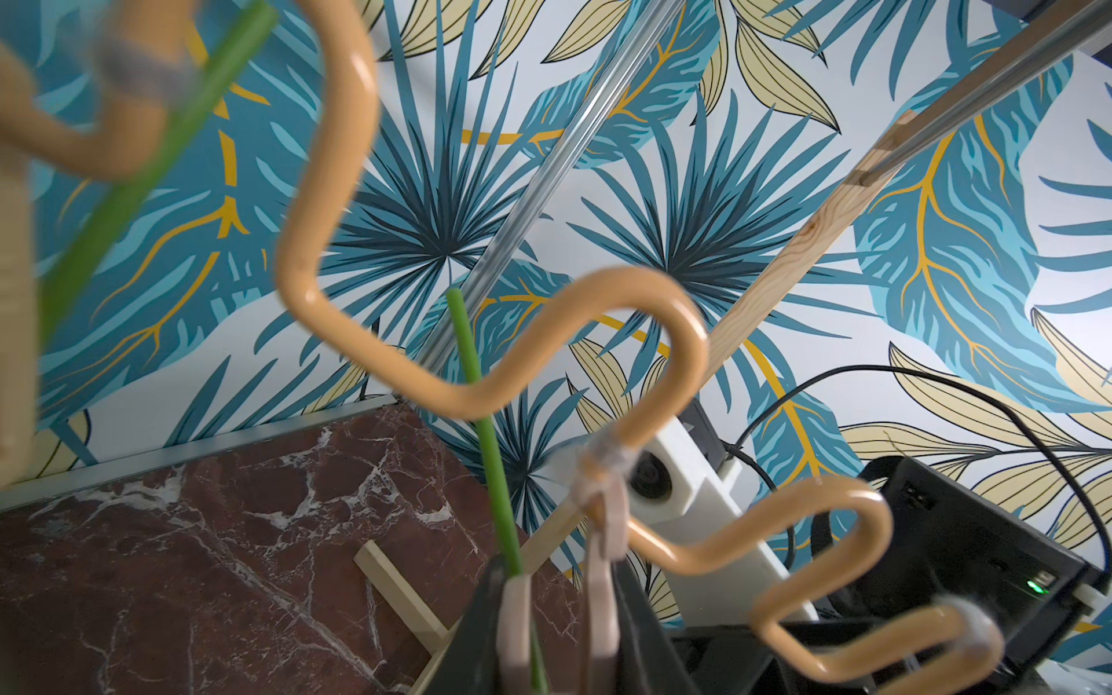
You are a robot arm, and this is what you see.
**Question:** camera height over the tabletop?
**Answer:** 39.8 cm.

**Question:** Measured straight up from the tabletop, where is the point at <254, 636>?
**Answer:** 0.0 cm.

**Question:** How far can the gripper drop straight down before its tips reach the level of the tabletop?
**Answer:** 33.9 cm.

